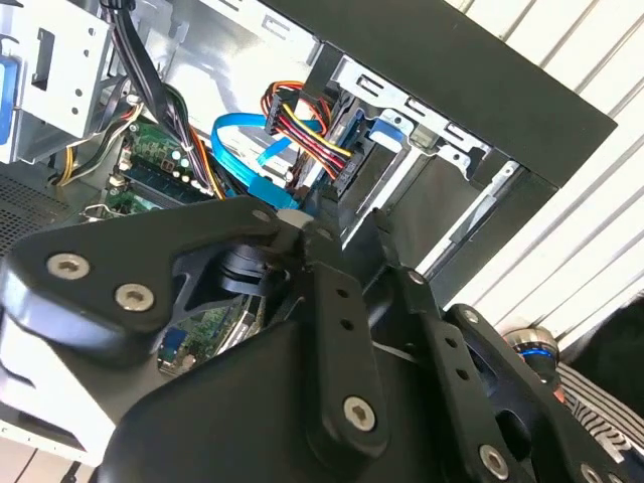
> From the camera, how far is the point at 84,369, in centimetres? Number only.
6.5
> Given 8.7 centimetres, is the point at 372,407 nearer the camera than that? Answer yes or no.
Yes
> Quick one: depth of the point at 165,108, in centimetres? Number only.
25.9
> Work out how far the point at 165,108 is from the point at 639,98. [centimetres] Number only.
37.4
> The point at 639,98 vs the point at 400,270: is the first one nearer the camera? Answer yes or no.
No
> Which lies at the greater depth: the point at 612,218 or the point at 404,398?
point at 612,218
